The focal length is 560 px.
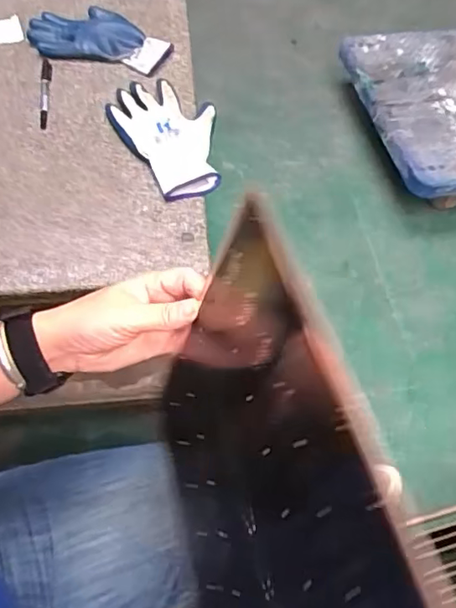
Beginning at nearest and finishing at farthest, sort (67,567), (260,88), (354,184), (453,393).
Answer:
1. (67,567)
2. (453,393)
3. (354,184)
4. (260,88)

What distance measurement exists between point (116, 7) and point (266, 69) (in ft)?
2.88

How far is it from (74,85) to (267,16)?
120.7 cm

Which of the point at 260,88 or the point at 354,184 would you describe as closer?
the point at 354,184

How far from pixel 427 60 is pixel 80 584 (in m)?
1.50

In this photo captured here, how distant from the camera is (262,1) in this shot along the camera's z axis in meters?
1.81

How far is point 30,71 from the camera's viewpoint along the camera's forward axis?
2.720 ft

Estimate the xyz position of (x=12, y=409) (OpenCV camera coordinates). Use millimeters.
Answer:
(-357, 173, 943)

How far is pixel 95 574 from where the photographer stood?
524 millimetres

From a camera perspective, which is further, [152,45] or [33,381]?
[152,45]

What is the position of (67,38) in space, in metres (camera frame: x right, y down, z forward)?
(-0.248, -0.409, 0.852)

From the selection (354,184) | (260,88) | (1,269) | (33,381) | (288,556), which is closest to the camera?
(288,556)

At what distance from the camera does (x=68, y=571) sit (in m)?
0.52

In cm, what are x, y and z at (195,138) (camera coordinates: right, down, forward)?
(-4.4, -22.5, 75.4)

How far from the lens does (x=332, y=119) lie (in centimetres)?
162.4

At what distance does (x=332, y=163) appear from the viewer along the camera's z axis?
147.6cm

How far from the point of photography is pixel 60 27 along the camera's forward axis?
33.70 inches

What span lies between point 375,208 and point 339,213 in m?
0.10

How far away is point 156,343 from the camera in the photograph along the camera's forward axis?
0.46 m

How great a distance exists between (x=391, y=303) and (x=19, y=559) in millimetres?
974

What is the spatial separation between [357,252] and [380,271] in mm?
72

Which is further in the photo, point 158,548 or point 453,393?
point 453,393

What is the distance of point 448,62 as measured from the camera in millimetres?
1506
